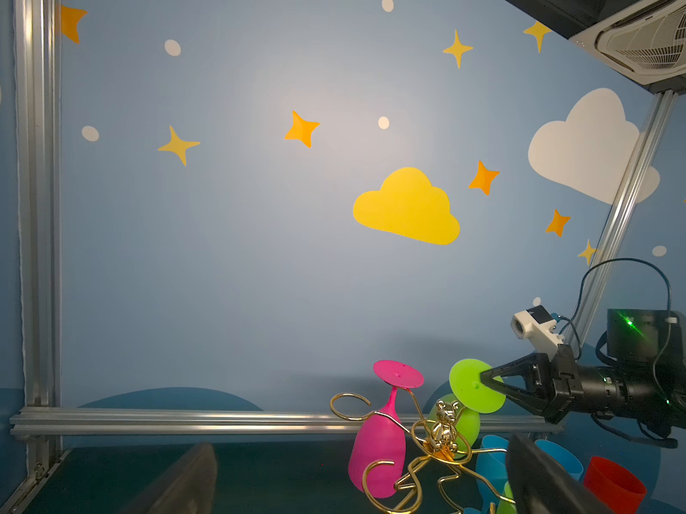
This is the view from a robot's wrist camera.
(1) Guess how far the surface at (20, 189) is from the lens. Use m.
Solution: 0.458
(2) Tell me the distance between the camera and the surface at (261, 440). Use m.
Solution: 0.589
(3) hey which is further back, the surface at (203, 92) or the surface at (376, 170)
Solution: surface at (376, 170)
